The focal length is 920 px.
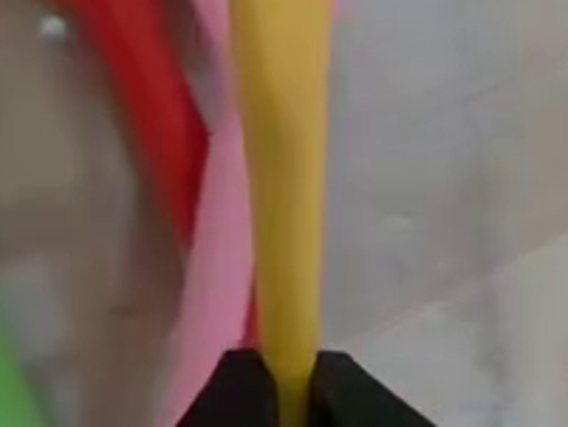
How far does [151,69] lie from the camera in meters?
0.112

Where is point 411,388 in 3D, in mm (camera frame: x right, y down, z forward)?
(22, 30, 161)

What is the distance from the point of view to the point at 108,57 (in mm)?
112

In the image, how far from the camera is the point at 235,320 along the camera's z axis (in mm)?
127

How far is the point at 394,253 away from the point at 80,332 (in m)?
0.054

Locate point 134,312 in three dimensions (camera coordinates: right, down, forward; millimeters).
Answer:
(-21, 14, 126)

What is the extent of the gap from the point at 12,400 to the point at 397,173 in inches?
2.67

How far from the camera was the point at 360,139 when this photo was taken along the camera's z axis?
0.141m

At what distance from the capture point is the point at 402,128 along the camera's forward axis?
0.474ft

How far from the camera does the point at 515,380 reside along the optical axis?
0.174m

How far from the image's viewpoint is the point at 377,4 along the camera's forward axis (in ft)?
0.447

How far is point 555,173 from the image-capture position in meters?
0.165

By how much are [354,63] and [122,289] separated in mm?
48

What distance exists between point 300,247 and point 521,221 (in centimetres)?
8.1

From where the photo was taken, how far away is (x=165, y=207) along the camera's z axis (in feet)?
0.405

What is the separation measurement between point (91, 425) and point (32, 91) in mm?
48

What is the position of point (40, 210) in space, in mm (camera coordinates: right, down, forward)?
(-31, 0, 115)

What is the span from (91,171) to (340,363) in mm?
41
